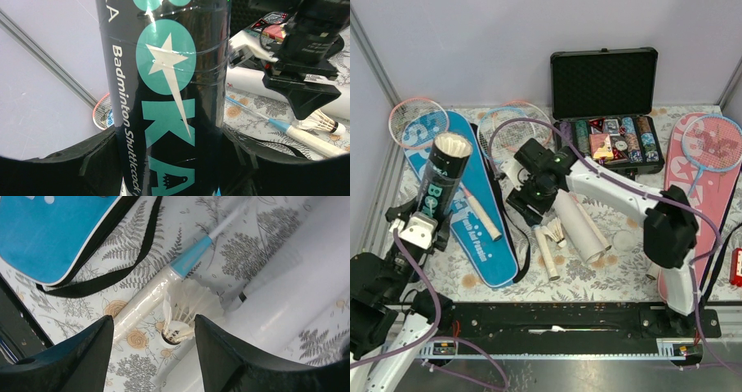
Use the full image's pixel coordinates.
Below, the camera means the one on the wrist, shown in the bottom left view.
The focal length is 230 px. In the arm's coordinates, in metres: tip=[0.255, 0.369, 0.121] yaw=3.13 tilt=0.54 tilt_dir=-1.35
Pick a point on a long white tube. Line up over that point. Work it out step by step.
Long white tube: at (306, 282)
Spot straight below the gripper: (166, 276)
Offset right in the picture ≈ 0.119 m
Offset up in the picture ≈ 0.010 m, ignoring height (the point only appears below the landing spot because of the viewpoint)
Picture right, in the arm's axes = (cos(yaw), sin(yaw)) = (cos(3.13), sin(3.13)) = (-1.000, 0.012)
Picture up, in the arm's axes = (-sin(yaw), cos(yaw)) = (-0.012, -1.000)
Move = offset right × picture right + offset up × picture up = 0.119 × (-1.000, 0.012) + 0.010 × (-0.012, -1.000) = (-0.119, -0.009) m
Goal = tip + move = (0.255, 0.369) + (-0.119, -0.009) = (0.136, 0.360) m
Length of the move = √((-0.119)² + (-0.009)²) = 0.119 m
Already lined up (within 0.02 m)? 0.119 ≥ 0.02, so no
